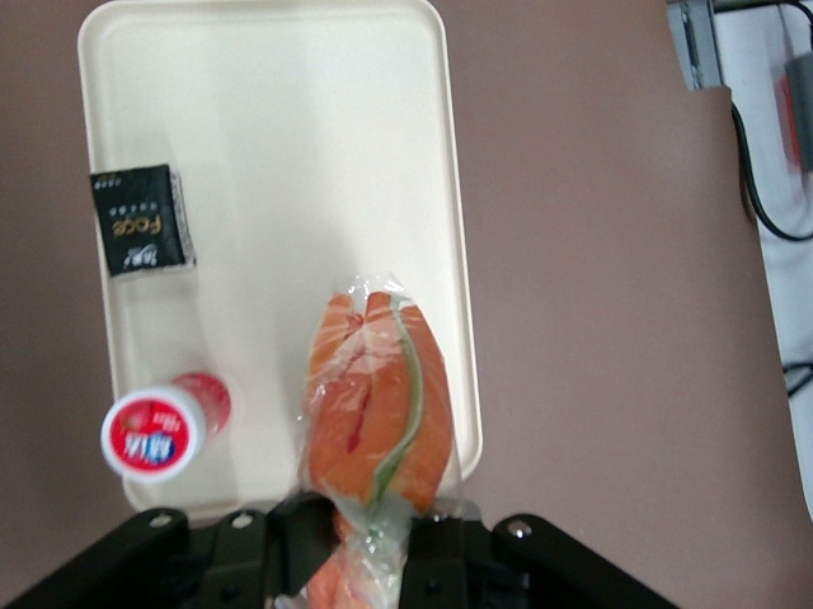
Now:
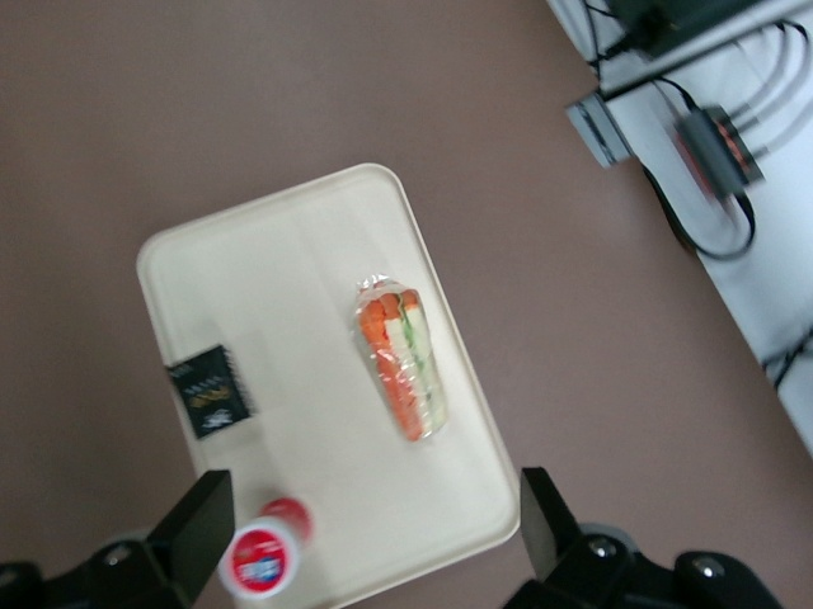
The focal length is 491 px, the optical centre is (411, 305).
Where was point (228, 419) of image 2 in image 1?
[156, 260]
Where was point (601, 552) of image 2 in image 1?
on the gripper
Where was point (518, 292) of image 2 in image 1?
[546, 209]
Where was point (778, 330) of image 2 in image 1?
[808, 338]
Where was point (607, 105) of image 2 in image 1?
[716, 18]
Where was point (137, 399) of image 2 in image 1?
[45, 206]
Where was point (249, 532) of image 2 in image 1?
[147, 399]
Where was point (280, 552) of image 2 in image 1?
[180, 433]
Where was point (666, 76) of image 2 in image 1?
[797, 2]
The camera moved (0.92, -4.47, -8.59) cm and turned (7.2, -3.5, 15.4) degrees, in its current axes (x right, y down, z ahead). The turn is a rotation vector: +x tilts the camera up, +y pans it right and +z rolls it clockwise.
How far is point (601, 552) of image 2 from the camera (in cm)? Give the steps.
Same point in image 1: it moves with the camera, so can't triangulate
Depth ≈ 9.3 cm
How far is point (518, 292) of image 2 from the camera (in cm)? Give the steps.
Same point in image 1: (546, 209)
Lens distortion: small
With the camera's turn undone = (546, 209) rotated by (-7.2, 3.5, -15.4) degrees = (553, 234)
Disparity in y = 234 - 292 = -58 px
Pixels from centre = 234 - 305 = -71 px
Depth = (focal length × move down - pixels from centre × move ahead) / disparity = (491 × (-4.47) - (-71) × (-8.59)) / (-58) = (-2194.77 - 609.89) / (-58) = -2804.66 / (-58) = 48.4 cm
